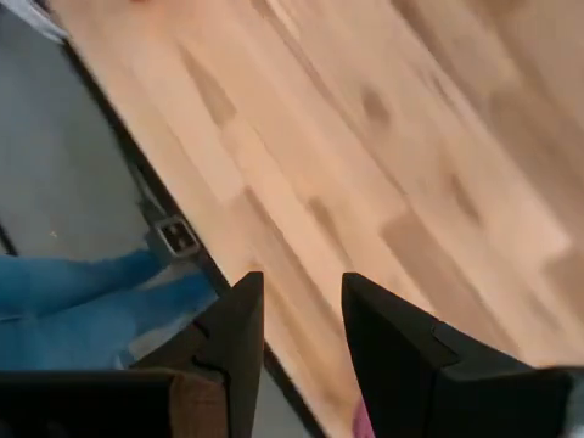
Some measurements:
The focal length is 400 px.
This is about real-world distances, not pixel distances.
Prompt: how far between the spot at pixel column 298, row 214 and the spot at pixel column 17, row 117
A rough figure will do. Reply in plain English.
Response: Close to 1.83 m.

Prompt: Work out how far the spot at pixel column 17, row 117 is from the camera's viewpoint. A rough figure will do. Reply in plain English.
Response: Around 1.70 m.

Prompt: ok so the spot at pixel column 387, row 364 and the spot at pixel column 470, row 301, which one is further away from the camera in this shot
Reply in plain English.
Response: Probably the spot at pixel column 470, row 301.

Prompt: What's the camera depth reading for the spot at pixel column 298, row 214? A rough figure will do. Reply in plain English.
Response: Depth: 0.43 m.

